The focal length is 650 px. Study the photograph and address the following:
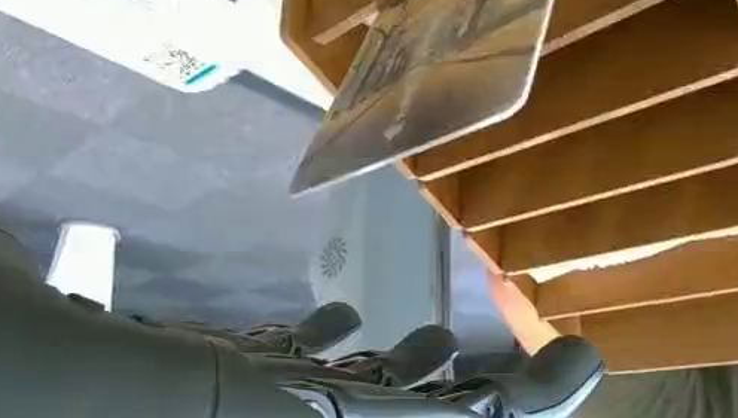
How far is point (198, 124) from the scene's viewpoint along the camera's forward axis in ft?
6.13

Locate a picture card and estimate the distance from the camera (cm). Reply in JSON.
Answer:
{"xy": [445, 48], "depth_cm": 12.2}

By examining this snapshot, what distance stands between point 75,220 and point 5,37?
126.0 cm

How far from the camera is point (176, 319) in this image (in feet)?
13.95

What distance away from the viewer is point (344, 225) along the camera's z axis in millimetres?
1412

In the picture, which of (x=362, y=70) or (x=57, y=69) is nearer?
(x=362, y=70)

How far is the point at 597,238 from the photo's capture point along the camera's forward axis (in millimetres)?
204

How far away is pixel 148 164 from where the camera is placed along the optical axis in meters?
2.12

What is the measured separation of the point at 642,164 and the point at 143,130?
1.89 m

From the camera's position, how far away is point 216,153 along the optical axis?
2.06m

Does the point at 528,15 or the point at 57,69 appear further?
the point at 57,69

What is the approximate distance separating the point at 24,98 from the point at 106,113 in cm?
20.0

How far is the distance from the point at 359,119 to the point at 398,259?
126.5 cm

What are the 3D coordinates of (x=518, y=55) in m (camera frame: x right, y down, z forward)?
(0.024, -0.024, 0.101)

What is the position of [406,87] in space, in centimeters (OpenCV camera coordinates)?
(0.7, -2.3, 12.2)

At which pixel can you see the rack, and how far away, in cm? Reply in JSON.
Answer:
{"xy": [728, 145], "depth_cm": 16.0}

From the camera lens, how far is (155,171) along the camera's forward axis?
2.17 m

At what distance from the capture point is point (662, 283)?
20.9 centimetres

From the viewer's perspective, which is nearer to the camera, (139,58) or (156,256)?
(139,58)
